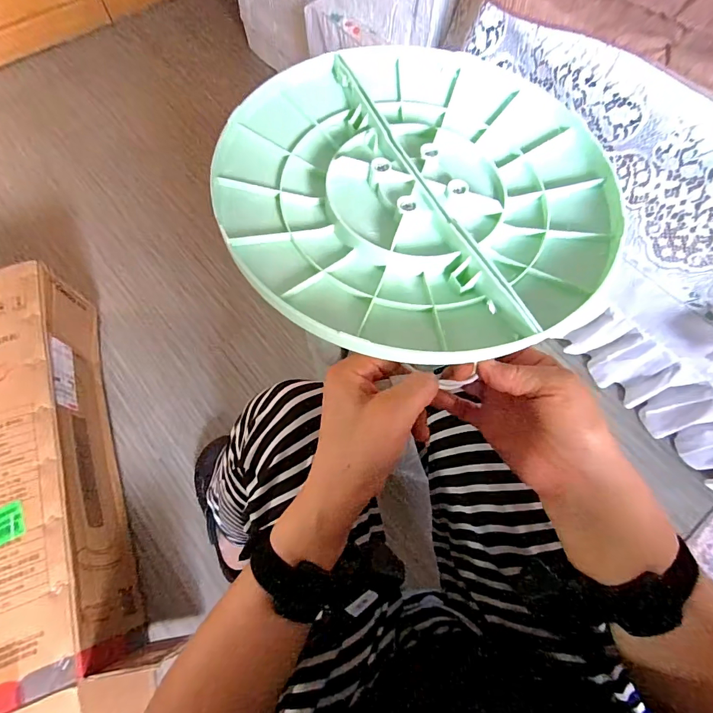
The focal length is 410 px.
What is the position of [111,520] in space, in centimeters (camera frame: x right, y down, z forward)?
(-42.7, 28.5, 71.4)

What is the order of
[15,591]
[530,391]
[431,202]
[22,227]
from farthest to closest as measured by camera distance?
[22,227] → [15,591] → [530,391] → [431,202]

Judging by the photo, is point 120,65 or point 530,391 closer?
point 530,391

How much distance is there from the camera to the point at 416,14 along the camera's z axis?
781 millimetres

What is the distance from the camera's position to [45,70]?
54.03 inches

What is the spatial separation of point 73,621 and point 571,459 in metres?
0.650

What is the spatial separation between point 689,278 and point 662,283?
0.143 feet

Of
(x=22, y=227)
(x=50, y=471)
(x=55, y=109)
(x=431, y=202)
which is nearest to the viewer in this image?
(x=431, y=202)

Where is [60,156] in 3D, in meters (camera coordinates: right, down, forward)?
(-0.884, -0.598, 1.221)

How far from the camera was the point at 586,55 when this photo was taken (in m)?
0.532

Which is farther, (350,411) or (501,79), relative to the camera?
(501,79)

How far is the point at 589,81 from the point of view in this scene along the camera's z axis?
21.36 inches

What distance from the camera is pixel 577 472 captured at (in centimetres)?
25.2

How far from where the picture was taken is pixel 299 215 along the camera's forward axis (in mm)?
241

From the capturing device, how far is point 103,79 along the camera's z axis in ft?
4.569

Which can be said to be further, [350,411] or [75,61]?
[75,61]

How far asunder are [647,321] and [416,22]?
709mm

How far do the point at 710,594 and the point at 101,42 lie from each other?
2.034m

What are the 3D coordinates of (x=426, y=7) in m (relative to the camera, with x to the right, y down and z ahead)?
(0.128, -0.641, 0.753)

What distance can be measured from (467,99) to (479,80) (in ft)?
0.053

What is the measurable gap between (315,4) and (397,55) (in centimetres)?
89.0

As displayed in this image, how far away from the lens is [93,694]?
1.661ft

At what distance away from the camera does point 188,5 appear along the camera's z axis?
4.825 ft
